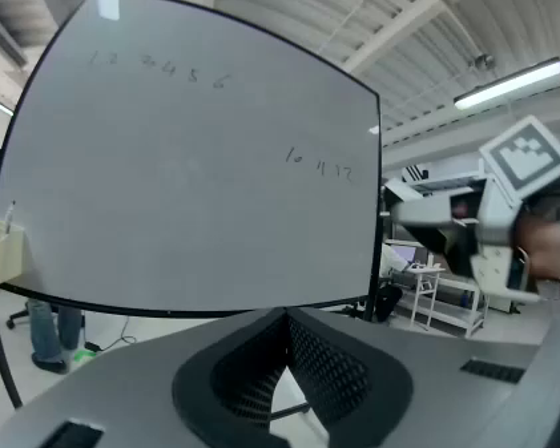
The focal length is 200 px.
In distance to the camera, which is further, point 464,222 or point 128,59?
point 128,59

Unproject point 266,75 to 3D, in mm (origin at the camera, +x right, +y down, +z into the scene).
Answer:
(-43, -452, 517)

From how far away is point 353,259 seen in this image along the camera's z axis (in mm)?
674

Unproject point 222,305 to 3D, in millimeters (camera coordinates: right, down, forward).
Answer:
(-142, 203, 477)

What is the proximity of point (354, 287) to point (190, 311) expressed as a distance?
53.5 centimetres

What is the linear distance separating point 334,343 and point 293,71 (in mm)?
739

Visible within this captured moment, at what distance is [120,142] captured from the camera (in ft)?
1.187

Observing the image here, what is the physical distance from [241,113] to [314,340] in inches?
21.59

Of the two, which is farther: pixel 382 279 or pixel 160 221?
pixel 382 279

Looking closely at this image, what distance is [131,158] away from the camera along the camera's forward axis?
0.376 meters

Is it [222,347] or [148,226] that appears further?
[148,226]

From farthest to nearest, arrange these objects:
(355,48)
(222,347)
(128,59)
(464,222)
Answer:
(355,48)
(128,59)
(464,222)
(222,347)

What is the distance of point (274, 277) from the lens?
1.769 ft

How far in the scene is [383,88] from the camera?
219.2cm

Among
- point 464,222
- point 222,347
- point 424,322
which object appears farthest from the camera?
point 424,322

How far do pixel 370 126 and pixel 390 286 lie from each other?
2184 millimetres

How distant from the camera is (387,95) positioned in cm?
232.0

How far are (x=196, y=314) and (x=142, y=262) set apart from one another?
0.172 metres

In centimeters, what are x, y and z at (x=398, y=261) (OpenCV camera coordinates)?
(132.1, 43.4, 204.1)

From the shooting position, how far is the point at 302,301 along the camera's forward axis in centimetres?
58.3

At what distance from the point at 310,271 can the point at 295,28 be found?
2320 millimetres

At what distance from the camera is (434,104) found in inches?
86.40

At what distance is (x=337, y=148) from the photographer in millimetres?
640
